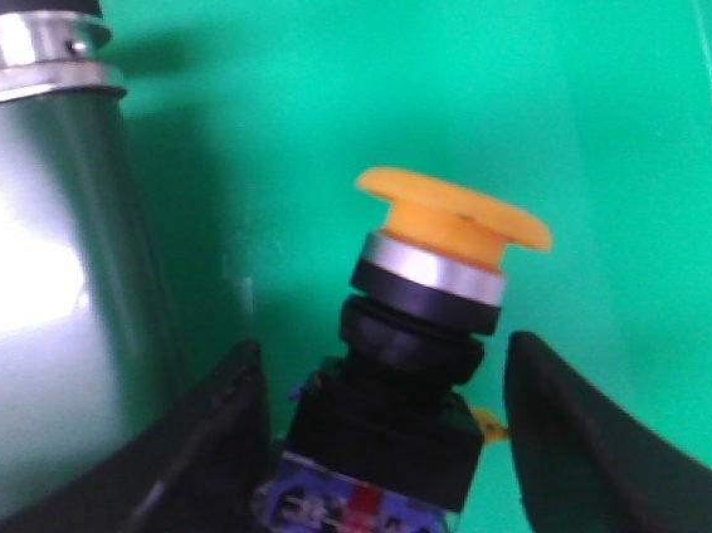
Tell me how to nudge the arm so it's aiming right at the round orange-yellow mushroom cap seen at <452, 223>.
Right by 0.9 cm / up by 3.2 cm
